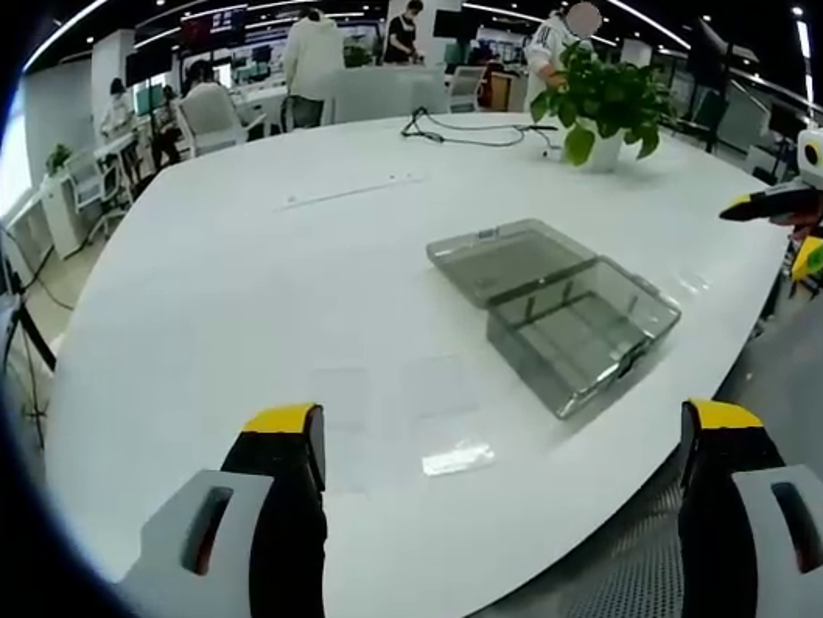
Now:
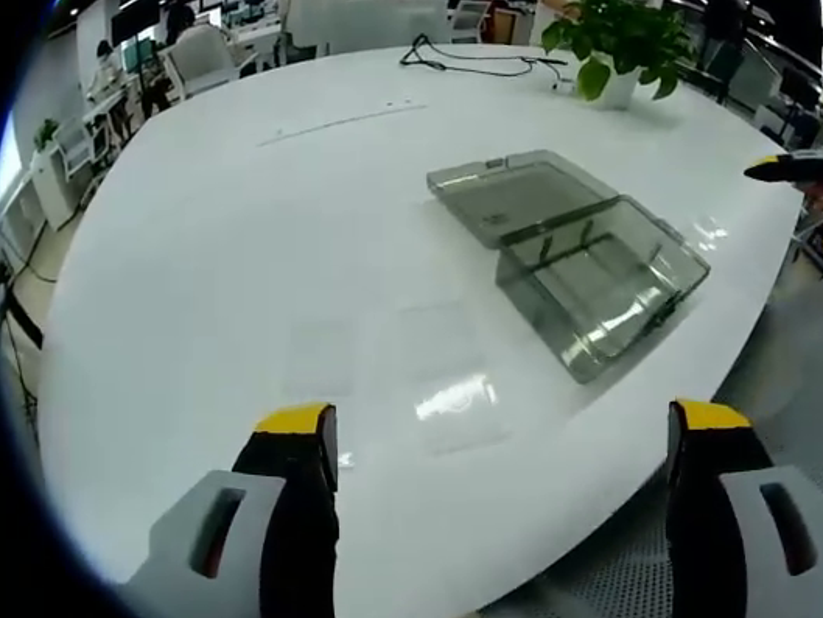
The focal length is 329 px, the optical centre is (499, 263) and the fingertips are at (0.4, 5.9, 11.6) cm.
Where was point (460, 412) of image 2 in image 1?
[455, 450]
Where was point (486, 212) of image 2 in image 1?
[477, 277]
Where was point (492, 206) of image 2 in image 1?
[483, 272]
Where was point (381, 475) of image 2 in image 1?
[384, 504]
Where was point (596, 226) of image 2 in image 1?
[576, 285]
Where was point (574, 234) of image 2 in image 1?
[556, 293]
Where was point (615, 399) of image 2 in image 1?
[594, 432]
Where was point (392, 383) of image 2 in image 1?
[394, 425]
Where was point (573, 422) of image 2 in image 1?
[555, 454]
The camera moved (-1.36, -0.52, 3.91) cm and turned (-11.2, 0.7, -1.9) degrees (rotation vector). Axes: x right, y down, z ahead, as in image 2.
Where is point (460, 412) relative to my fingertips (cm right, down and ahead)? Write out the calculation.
Match in image 1: (455, 450)
Lens distortion: too large to triangulate
Depth ≈ 18.7 cm
Right of the camera ≈ -2.4 cm
Down from the camera ≈ 9.2 cm
From the fingertips = (right, down, depth) − fingertips = (-2.4, 9.2, 18.7) − (0.4, 5.9, 11.6) = (-2.8, 3.3, 7.1) cm
Between the fingers? no
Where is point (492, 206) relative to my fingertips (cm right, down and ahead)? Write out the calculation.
Match in image 1: (483, 272)
Lens distortion: too large to triangulate
Depth ≈ 28.9 cm
Right of the camera = (x − centre x) × depth ÷ focal length = (492 − 499) × 28.9 ÷ 329 = -0.6 cm
Down from the camera = (y − centre y) × depth ÷ focal length = (206 − 263) × 28.9 ÷ 329 = -5.0 cm
From the fingertips = (right, down, depth) − fingertips = (-0.6, -5.0, 28.9) − (0.4, 5.9, 11.6) = (-1.0, -10.9, 17.3) cm
Between the fingers? no
